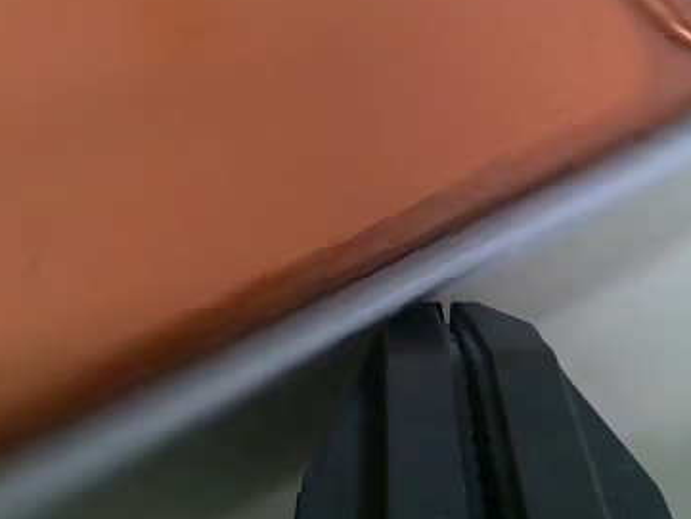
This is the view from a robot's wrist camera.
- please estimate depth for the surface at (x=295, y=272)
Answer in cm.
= 8
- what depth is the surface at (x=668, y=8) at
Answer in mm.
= 95
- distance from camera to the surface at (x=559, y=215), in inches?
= 4
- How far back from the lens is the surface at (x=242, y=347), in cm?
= 8
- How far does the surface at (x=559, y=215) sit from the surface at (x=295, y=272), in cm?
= 4
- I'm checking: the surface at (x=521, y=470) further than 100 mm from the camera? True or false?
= false
